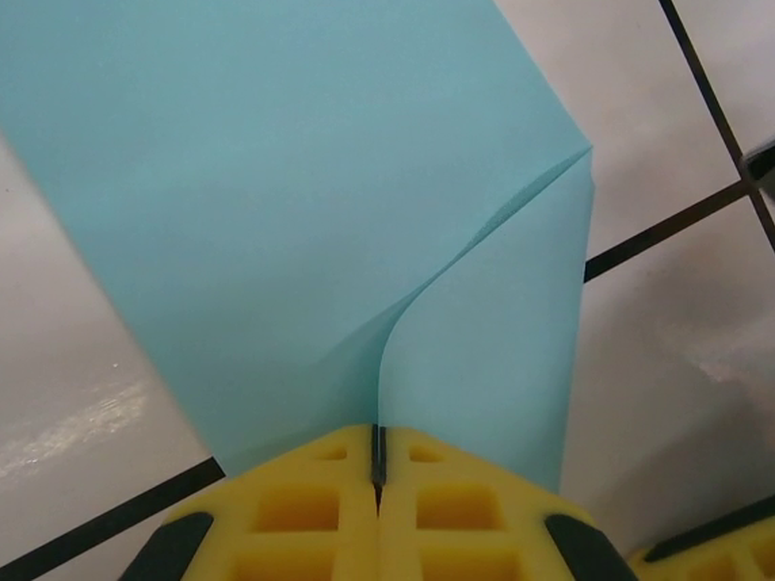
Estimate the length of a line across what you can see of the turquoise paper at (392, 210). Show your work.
Physical span ≈ 10.3 cm
Endpoints: (54, 210), (590, 210)
Span in pixels = 590 − 54 = 536 px
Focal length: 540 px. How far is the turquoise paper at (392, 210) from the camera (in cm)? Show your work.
Depth = focal length × physical span / span in pixels = 540 × 10.3 / 536 = 10.4 cm
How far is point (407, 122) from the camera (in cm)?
10.6
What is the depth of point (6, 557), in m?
0.080
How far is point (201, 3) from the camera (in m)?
0.098
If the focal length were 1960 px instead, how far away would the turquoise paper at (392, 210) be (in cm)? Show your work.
Depth = focal length × physical span / span in pixels = 1960 × 10.3 / 536 = 37.7 cm
